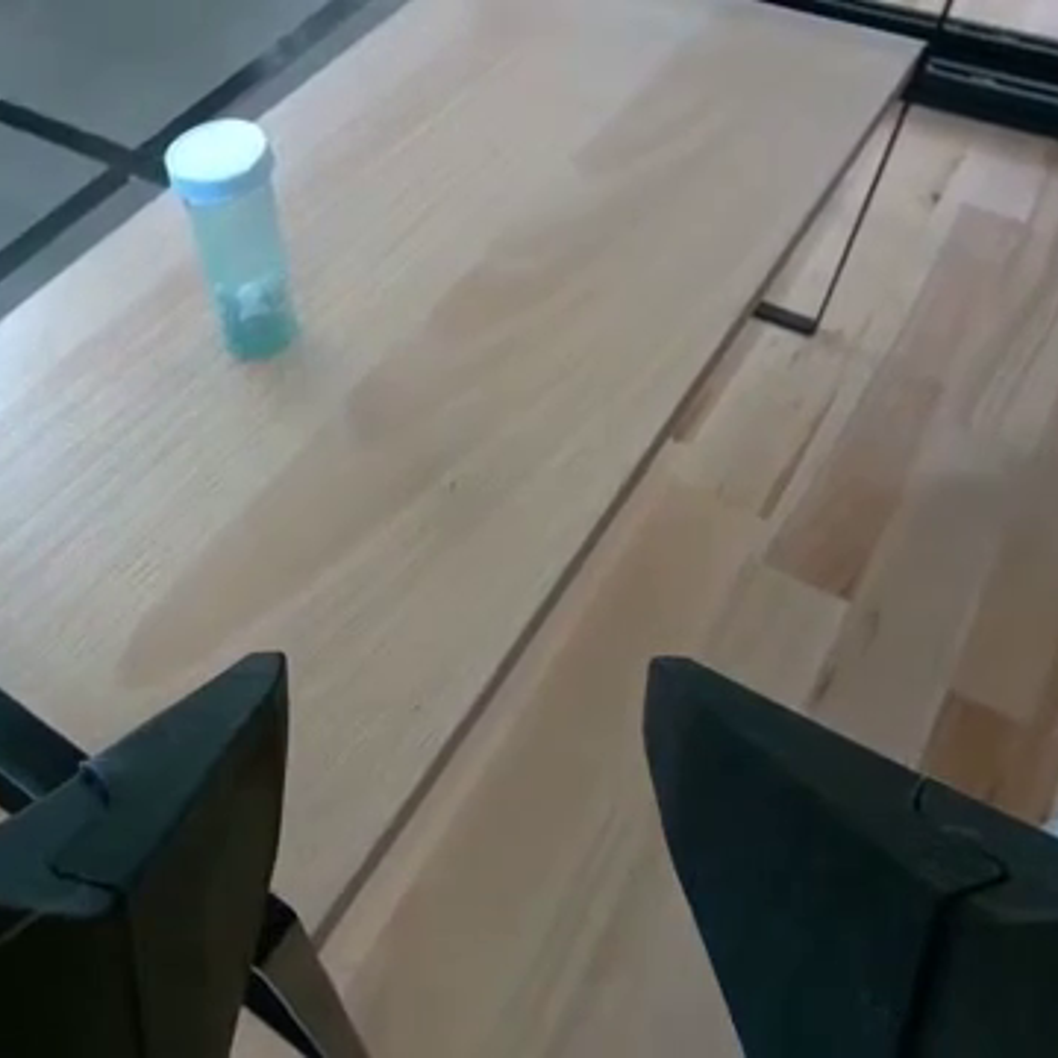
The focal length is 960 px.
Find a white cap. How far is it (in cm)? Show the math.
Location: (218, 160)
Opposite edges: (168, 177), (269, 144)
Apparent size = √((269 − 168)² + (177 − 144)²) = 106 px
Physical size ≈ 2.7 cm
Distance = focal length × physical size / apparent size = 960 × 2.7 / 106 = 24.5 cm
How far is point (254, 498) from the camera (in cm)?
25.4
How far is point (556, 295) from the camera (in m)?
0.291
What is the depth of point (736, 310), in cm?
28.1
